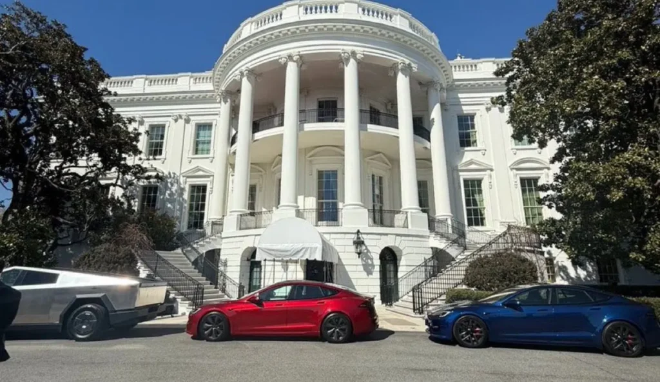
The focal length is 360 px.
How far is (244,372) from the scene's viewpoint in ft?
17.9

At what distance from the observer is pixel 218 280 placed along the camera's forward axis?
1628cm

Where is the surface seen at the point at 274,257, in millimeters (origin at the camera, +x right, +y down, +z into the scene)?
(-2012, 2447, 13188)

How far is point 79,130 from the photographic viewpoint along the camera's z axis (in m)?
16.1

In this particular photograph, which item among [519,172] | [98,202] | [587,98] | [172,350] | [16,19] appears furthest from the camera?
[519,172]

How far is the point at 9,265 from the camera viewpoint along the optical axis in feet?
39.6

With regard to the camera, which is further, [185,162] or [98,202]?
[185,162]

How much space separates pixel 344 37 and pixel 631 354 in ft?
53.4

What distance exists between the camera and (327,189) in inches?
760

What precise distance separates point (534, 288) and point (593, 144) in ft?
19.0

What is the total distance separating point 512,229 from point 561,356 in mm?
10365

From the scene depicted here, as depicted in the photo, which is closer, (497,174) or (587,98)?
(587,98)

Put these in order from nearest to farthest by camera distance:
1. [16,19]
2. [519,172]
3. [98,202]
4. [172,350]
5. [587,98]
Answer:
[172,350]
[587,98]
[16,19]
[98,202]
[519,172]

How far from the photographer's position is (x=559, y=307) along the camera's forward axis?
23.8 feet

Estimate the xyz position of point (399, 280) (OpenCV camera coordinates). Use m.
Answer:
(2.97, 3.81, 15.34)

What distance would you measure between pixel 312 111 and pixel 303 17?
4.66 meters

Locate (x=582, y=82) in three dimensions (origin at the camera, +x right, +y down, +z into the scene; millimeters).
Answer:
(6888, -2973, 9859)

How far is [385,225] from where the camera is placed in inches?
684

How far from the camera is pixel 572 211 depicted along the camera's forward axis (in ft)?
38.9

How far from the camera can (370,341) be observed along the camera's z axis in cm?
811

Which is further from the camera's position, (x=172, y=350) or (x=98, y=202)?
(x=98, y=202)

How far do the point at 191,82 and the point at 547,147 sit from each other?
76.0 ft

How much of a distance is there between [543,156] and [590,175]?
1327 cm
